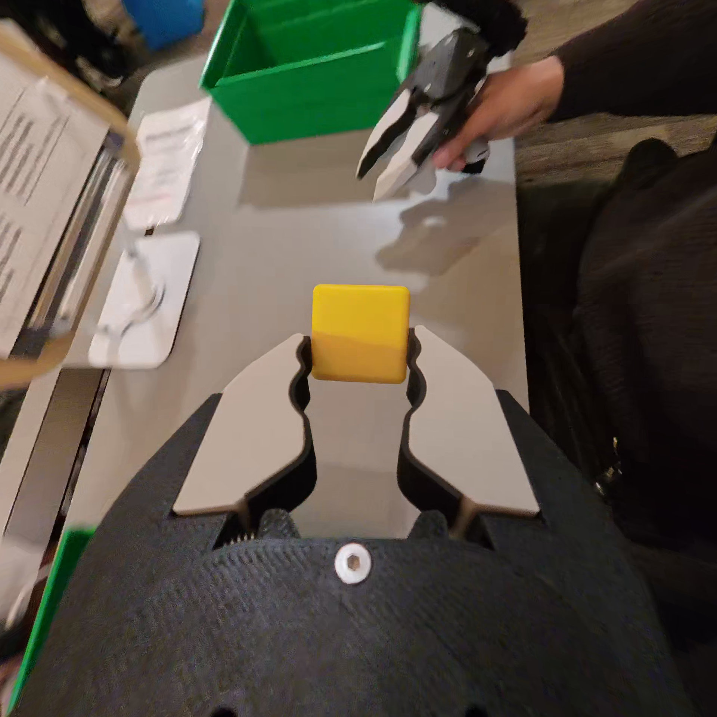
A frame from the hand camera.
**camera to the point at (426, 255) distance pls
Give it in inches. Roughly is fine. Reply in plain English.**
The point at (426, 255) is at a depth of 15 in.

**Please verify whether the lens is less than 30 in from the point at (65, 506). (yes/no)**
Yes

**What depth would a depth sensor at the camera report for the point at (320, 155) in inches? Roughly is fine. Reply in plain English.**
From where the picture was taken, the point at (320, 155) is about 19 in away.

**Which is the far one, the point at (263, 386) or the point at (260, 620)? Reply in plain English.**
Between the point at (263, 386) and the point at (260, 620), the greater distance from the camera belongs to the point at (263, 386).

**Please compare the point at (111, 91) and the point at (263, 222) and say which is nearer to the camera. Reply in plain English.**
Between the point at (111, 91) and the point at (263, 222), the lens is nearest to the point at (263, 222).

